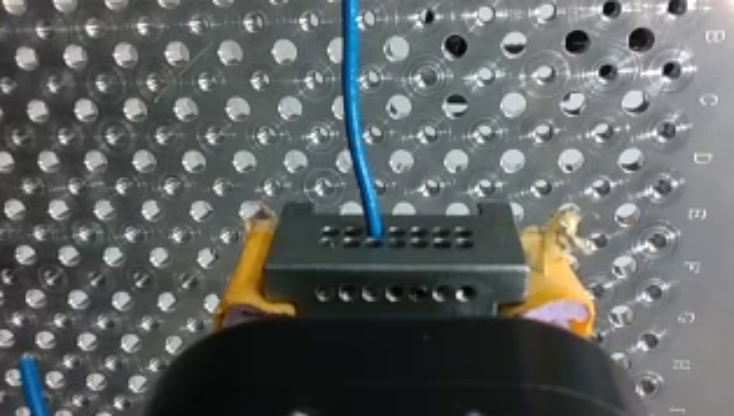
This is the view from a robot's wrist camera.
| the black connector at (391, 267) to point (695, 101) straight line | 0.158 m |
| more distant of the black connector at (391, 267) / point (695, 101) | point (695, 101) |
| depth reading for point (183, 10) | 0.252 m |
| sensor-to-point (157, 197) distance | 0.279 m |
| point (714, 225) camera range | 0.242 m |
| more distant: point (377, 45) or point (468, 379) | point (377, 45) |
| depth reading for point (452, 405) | 0.073 m |
